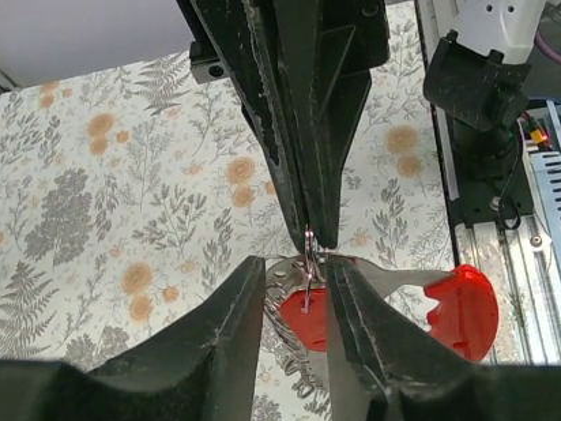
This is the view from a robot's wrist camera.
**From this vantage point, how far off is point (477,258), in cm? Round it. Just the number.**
53

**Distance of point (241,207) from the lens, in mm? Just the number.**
643

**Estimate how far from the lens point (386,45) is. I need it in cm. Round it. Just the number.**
20

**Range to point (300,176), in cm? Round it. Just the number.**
16

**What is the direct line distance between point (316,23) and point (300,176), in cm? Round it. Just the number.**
4

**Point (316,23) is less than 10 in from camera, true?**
yep

